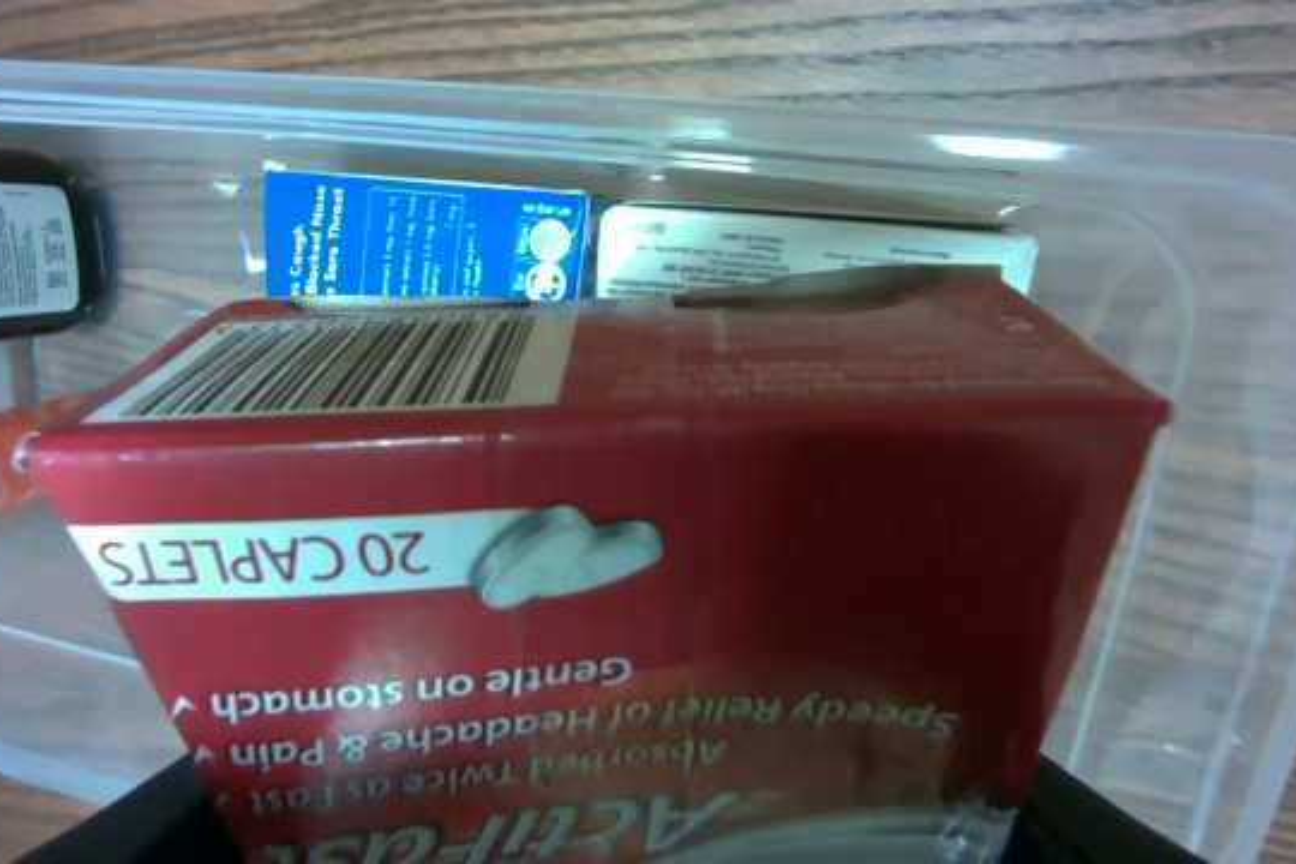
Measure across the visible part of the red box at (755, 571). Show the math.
Physical span ~ 7.1 cm
Endpoints: (108, 592), (1104, 561)
Span in pixels = sqrt((1104 - 108)**2 + (592 - 561)**2) = 996 px
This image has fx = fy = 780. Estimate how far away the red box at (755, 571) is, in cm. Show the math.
Distance from the camera = focal length * physical span / span in pixels = 780 * 7.1 / 996 = 5.6 cm
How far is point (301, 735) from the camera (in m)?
0.061
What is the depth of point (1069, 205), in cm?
17.3
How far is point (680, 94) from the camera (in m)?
0.188
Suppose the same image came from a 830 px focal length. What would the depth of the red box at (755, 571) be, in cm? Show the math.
Distance from the camera = focal length * physical span / span in pixels = 830 * 7.1 / 996 = 5.9 cm
